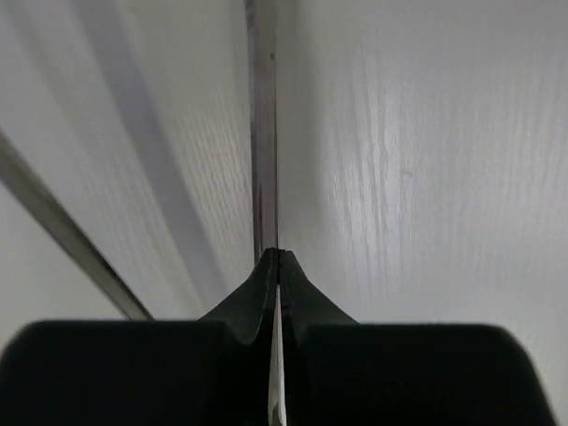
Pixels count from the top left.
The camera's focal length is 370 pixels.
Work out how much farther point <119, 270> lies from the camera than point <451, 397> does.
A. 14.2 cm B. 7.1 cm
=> A
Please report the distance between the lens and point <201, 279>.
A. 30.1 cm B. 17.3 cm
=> B
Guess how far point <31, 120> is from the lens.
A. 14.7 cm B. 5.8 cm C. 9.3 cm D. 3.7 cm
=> A
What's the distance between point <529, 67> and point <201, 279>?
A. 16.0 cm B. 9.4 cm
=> A
